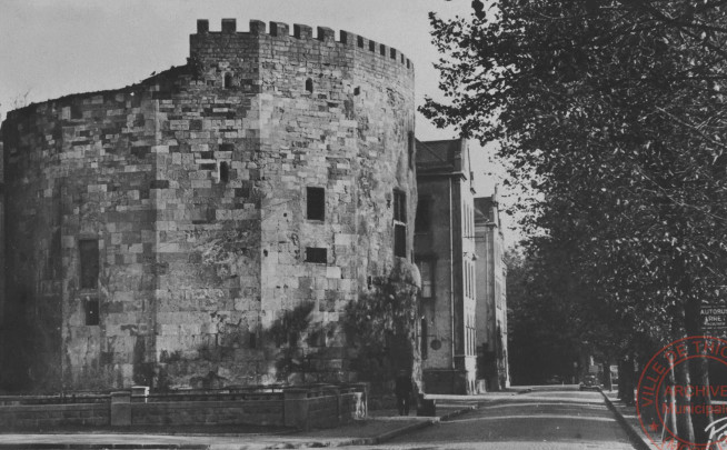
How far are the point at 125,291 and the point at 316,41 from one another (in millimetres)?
9614

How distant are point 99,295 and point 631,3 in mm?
26236

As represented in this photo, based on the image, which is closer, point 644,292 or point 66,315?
point 644,292

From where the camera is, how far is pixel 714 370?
3820 centimetres

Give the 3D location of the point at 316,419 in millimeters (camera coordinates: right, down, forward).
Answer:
(-1093, 4500, 27161)

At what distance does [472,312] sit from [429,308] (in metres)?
7.80

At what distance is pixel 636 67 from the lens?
45.1 feet

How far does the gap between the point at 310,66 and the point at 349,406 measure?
36.4ft

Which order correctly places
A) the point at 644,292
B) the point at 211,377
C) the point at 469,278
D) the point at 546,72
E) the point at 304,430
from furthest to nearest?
the point at 469,278
the point at 211,377
the point at 304,430
the point at 644,292
the point at 546,72

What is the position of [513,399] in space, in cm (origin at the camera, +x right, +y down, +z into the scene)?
(675, 788, 5309)

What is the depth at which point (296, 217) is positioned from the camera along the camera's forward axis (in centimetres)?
3542

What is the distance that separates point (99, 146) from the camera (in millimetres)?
35272

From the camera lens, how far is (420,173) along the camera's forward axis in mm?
59511

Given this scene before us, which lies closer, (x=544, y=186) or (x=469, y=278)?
(x=544, y=186)

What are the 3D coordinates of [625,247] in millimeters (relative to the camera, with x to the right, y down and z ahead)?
(3673, 312, 16496)

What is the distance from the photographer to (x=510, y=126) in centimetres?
1494

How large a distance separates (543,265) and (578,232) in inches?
337

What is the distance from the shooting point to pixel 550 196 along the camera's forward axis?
85.6 ft

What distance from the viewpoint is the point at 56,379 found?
34.9m

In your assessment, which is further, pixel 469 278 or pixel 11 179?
pixel 469 278

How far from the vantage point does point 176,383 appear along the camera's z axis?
3393cm

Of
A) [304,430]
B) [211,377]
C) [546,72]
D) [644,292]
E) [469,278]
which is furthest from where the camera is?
[469,278]

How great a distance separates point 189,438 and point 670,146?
13.2 meters
